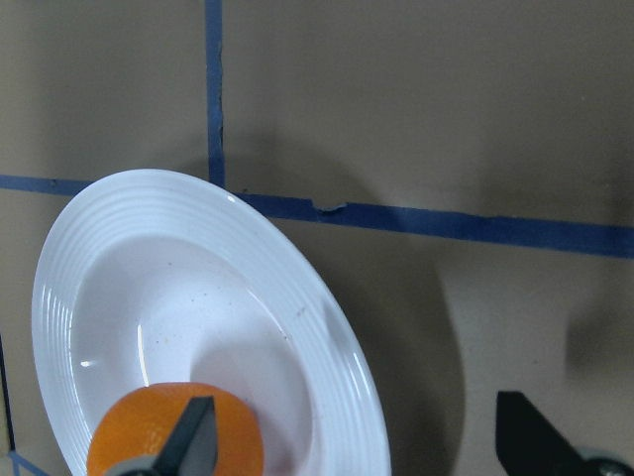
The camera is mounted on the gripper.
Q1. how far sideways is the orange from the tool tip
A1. left: 0.090 m

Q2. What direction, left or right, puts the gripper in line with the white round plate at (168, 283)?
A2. left

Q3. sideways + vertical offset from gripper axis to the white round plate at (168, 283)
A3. left: 0.090 m and up: 0.025 m

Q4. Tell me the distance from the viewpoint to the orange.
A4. 0.194 m

